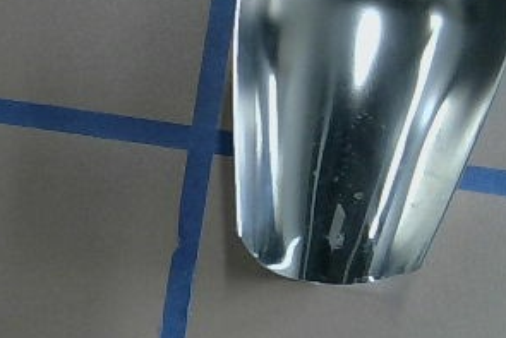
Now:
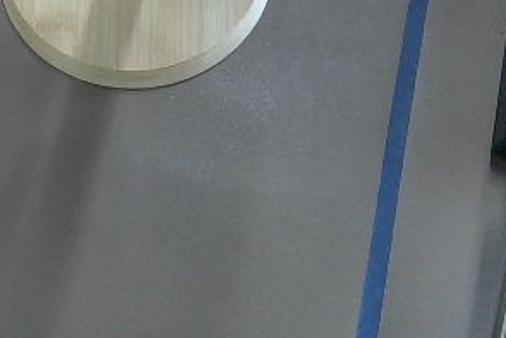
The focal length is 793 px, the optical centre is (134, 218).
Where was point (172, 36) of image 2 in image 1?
out of view
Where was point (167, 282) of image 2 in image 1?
out of view
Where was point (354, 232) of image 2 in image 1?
out of view
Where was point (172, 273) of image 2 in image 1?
out of view
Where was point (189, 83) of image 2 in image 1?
out of view
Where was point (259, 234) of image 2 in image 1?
out of view
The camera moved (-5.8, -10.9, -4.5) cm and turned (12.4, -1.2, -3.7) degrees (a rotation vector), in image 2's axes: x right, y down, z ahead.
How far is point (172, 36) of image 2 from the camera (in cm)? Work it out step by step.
Match in image 1: out of view, so can't triangulate
Depth by eye ≈ 42.0 cm
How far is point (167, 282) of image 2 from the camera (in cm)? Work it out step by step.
Match in image 1: out of view, so can't triangulate
Depth by eye ≈ 39.4 cm
